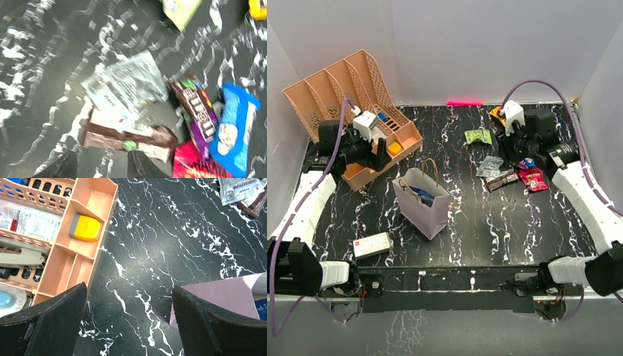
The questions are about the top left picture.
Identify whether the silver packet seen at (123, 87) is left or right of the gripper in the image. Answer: right
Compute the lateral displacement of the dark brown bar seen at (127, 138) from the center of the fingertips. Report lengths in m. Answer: right by 0.023 metres
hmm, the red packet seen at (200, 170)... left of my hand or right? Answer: right
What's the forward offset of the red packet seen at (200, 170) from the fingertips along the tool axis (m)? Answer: 0.101 metres
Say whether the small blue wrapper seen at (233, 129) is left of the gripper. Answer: no
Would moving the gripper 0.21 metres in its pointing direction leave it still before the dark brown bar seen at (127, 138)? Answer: no
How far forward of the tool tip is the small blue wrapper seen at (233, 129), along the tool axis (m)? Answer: 0.123 metres
